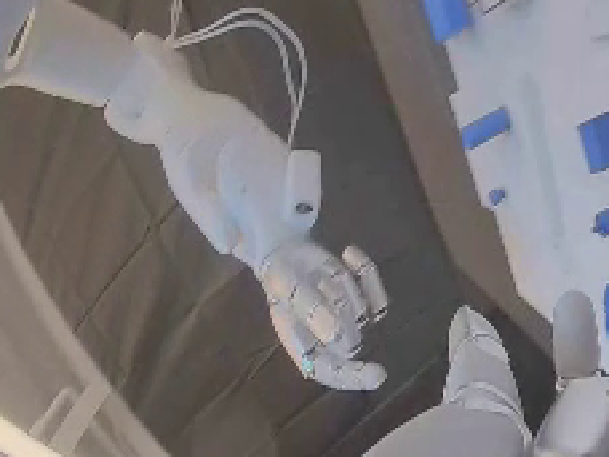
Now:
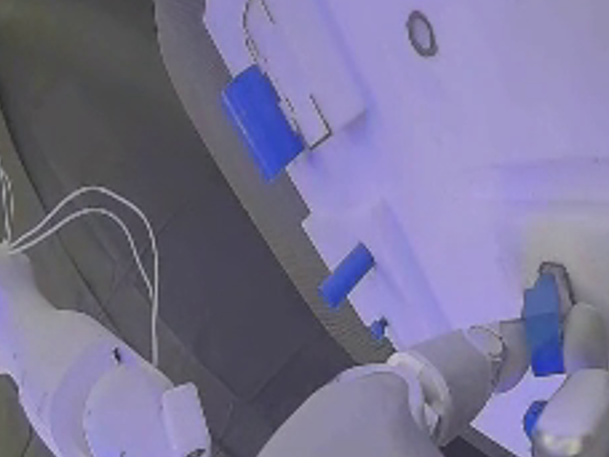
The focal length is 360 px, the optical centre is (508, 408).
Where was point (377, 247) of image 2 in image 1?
[516, 109]
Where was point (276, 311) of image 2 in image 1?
[392, 204]
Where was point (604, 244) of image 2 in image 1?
out of view
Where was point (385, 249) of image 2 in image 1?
[522, 111]
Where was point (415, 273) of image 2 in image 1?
[543, 140]
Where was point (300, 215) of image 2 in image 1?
[449, 89]
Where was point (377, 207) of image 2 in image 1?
[525, 74]
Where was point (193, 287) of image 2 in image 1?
[321, 156]
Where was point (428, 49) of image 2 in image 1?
out of view
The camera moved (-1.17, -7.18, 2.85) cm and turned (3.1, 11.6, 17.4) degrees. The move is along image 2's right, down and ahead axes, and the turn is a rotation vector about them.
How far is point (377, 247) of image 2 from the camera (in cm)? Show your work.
In image 1: (516, 109)
Lens distortion: too large to triangulate
Estimated depth ≈ 20.1 cm
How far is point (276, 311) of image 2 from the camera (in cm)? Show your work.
In image 1: (392, 204)
Lens distortion: too large to triangulate
Estimated depth ≈ 94.4 cm
